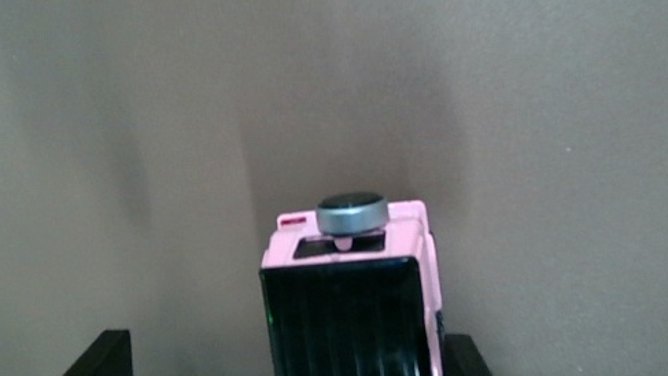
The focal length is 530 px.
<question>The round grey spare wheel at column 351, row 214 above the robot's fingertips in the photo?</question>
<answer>Yes.</answer>
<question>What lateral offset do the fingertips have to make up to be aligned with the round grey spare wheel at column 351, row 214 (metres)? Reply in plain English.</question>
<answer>Compared with the fingertips, the round grey spare wheel at column 351, row 214 sits off to the side by 0.017 metres right.</answer>
